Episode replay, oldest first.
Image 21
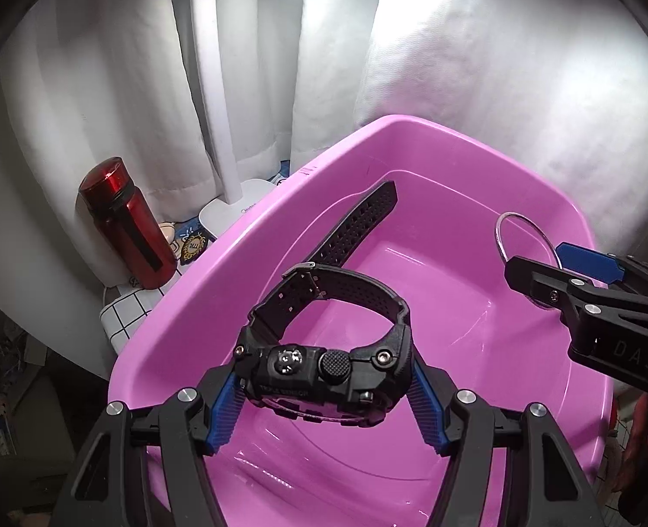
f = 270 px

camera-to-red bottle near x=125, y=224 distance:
23.7 centimetres
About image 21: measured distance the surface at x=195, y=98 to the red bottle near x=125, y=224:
17.8 centimetres
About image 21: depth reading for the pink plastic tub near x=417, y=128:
24.8 centimetres
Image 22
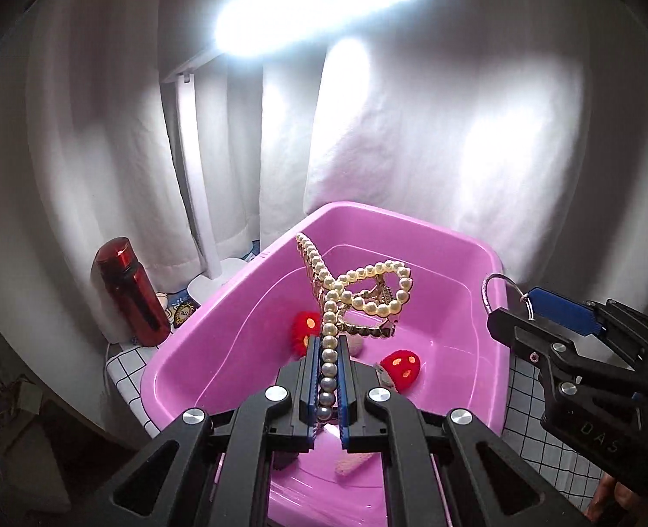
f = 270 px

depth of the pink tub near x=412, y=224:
34.3 centimetres
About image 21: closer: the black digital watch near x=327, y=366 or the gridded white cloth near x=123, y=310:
the black digital watch
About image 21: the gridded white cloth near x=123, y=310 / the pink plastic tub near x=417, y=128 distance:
43.4 centimetres
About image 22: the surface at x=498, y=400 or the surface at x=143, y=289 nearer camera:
the surface at x=498, y=400
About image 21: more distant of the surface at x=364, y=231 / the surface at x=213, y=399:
the surface at x=364, y=231
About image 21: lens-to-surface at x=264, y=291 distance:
17.4 centimetres
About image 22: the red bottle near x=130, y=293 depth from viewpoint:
31.2 centimetres
